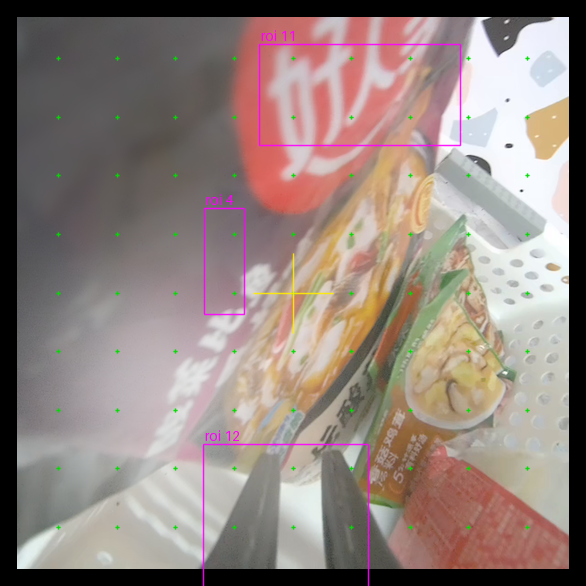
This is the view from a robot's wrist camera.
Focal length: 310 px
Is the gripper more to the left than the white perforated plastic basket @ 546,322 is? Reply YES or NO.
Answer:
YES
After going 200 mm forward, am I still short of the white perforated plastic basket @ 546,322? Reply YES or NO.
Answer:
NO
